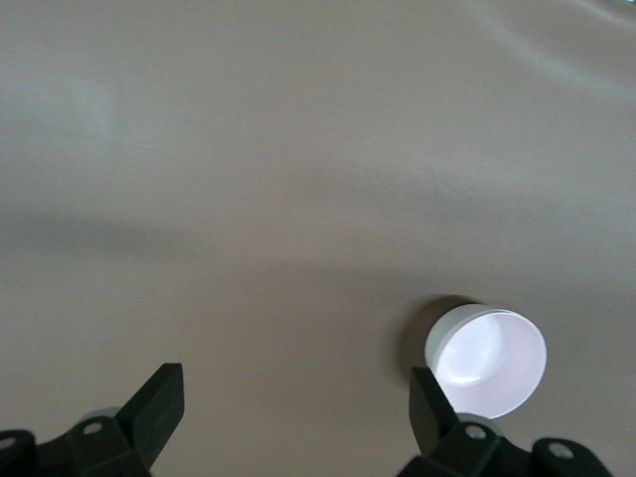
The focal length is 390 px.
Give the lateral move that would center the gripper on the pale whitish bowl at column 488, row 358. [cm]
right by 18.7
Find the distance between the pale whitish bowl and the camera. [cm] Number only.
40.5
